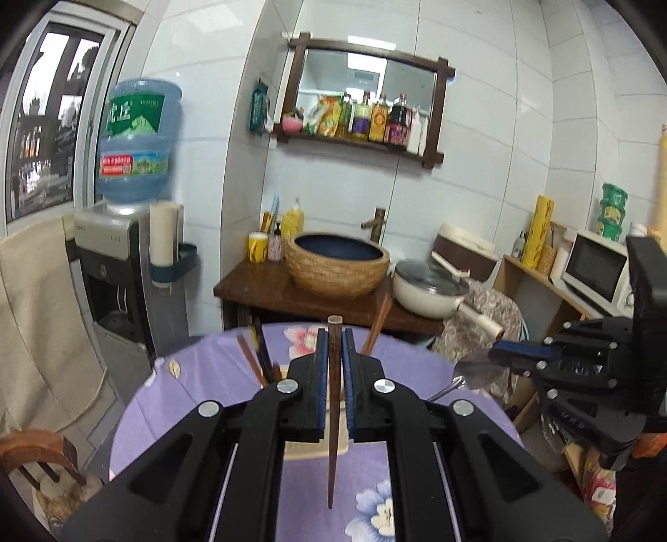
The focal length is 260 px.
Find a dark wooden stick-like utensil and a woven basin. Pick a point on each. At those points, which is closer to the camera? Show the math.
Dark wooden stick-like utensil: at (383, 313), depth ≈ 34.5 cm
Woven basin: at (327, 264), depth ≈ 78.0 cm
Comparison: 34.5 < 78.0
Closer to the camera: dark wooden stick-like utensil
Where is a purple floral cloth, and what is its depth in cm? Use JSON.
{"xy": [214, 369], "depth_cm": 45.8}
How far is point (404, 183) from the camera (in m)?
1.09
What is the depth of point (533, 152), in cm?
95.6
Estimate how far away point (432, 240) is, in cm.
117.8
